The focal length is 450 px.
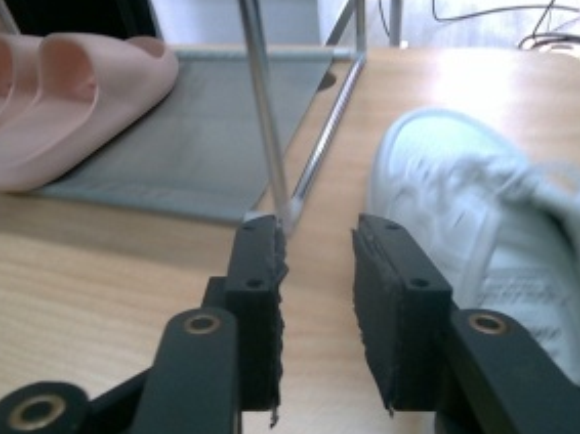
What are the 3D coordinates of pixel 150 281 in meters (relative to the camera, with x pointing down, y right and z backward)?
(0.042, -0.092, -0.289)

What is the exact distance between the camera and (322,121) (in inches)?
15.76

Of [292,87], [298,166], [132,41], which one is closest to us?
[298,166]

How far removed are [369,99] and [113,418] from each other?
394 mm

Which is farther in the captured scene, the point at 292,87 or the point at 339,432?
the point at 292,87

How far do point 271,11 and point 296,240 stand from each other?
5.447ft

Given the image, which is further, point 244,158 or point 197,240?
point 244,158

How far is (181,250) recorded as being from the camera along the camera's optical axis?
12.06 inches

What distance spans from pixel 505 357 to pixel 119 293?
264 mm

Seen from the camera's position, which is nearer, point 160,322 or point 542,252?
point 542,252

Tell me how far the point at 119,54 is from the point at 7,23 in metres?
0.314

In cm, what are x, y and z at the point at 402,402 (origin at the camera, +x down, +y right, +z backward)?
(3.4, 2.0, -8.0)

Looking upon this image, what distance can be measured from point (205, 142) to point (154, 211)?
8.9 centimetres

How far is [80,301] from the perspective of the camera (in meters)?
0.284

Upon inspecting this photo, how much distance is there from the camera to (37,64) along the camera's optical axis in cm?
42.3

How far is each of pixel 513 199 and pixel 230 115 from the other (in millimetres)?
286

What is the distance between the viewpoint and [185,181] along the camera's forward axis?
35.7cm

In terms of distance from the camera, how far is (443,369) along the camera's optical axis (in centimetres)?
7.6

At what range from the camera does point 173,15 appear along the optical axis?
1.875 m

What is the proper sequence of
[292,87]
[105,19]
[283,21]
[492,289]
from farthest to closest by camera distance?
[283,21] > [105,19] > [292,87] > [492,289]

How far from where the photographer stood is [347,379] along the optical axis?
0.227 metres

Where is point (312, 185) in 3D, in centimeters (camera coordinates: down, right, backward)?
(-2.4, 1.7, -34.0)

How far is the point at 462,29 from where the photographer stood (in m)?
1.931
